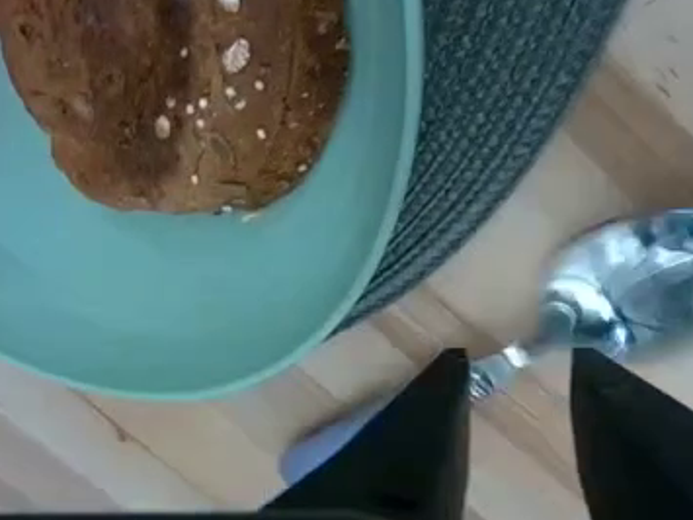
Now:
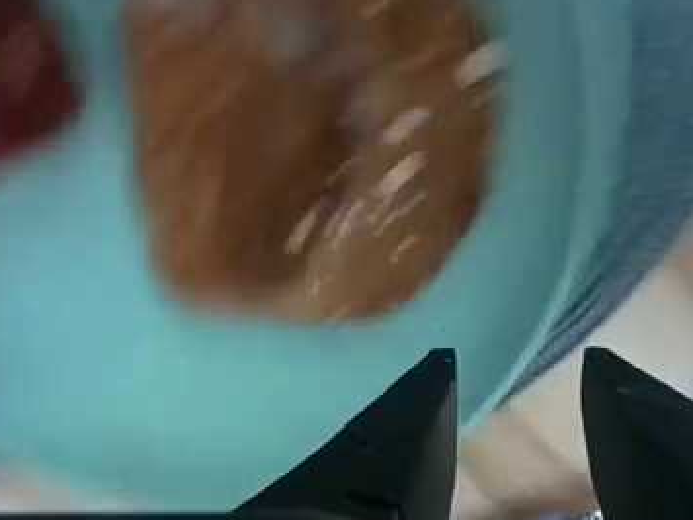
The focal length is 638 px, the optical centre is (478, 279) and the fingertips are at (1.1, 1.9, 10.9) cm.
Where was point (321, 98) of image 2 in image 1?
out of view
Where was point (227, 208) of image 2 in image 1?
[99, 103]
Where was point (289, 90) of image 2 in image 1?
out of view
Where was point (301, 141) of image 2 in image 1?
[144, 24]
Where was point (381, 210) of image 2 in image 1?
[233, 91]
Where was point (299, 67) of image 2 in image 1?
out of view
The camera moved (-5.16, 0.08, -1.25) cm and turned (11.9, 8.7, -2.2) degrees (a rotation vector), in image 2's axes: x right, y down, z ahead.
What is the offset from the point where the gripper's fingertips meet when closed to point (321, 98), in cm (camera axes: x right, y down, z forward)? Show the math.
Same point in image 1: out of view, so can't triangulate
Depth ≈ 14.4 cm
Right of the camera = (x − centre x) × depth / focal length = (321 − 478) × 14.4 / 638 = -3.5 cm
Down from the camera = (y − centre y) × depth / focal length = (98 − 279) × 14.4 / 638 = -4.1 cm
From the fingertips = (right, down, depth) − fingertips = (-3.5, -4.1, 14.4) − (1.1, 1.9, 10.9) = (-4.6, -6.0, 3.5) cm
Would closing now pinch that exact spot? no
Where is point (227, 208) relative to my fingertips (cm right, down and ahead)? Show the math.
Same point in image 1: (99, 103)
Lens distortion: small
Without the rotation = (99, 103) rotated by (-11.9, -8.7, 2.2) degrees = (-22, 212)
Shift in x = -22 − 227 = -249 px
Pixels from centre = -22 − 478 = -500 px
Depth = (focal length × move right − pixels from centre × move ahead) / shift = (638 × (-5.16) − (-500) × (-1.25)) / (-249) = (-3292.08 − 625) / (-249) = -3917.08 / (-249) = 15.7 cm
Right of the camera = (x − centre x) × depth / focal length = (227 − 478) × 15.7 / 638 = -6.2 cm
Down from the camera = (y − centre y) × depth / focal length = (208 − 279) × 15.7 / 638 = -1.7 cm
From the fingertips = (right, down, depth) − fingertips = (-6.2, -1.7, 15.7) − (1.1, 1.9, 10.9) = (-7.3, -3.6, 4.8) cm
Would closing now pinch that exact spot? no
